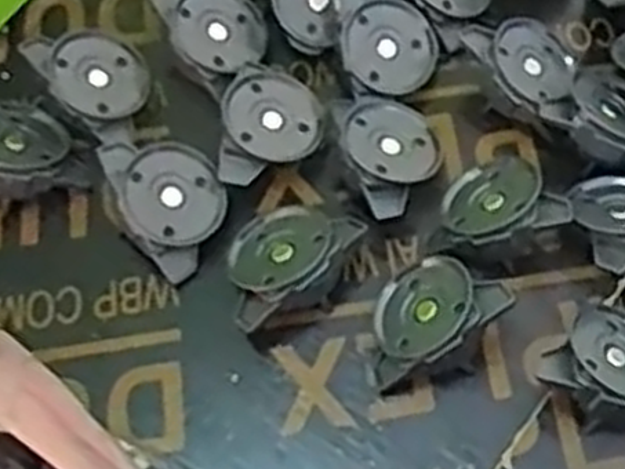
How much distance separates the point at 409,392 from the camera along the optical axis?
0.417 meters

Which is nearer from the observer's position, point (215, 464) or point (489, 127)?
point (215, 464)

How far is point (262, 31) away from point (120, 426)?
7.39 inches

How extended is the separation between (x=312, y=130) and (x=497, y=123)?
8.0 centimetres

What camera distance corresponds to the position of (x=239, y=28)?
49.1 centimetres

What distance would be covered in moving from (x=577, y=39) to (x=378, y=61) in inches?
3.72

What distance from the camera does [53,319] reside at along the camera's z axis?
447mm

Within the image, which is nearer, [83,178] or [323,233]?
[323,233]

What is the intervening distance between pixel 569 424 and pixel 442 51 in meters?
0.175

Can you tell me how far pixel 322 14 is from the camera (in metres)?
0.488

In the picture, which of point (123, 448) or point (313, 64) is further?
point (313, 64)

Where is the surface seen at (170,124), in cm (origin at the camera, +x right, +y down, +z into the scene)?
(-6.3, -4.9, 49.2)

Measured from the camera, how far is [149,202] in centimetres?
44.2

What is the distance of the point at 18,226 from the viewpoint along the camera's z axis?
0.465 metres

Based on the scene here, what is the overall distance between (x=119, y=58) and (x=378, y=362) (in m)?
0.181

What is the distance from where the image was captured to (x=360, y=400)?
1.370 ft

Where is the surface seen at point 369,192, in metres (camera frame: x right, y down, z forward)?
(0.023, -0.017, 0.437)

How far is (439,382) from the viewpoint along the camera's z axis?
418 millimetres

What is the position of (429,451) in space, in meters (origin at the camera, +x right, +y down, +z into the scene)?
(0.044, 0.081, 0.405)

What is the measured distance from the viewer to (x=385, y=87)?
471mm

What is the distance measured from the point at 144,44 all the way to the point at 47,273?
118 mm
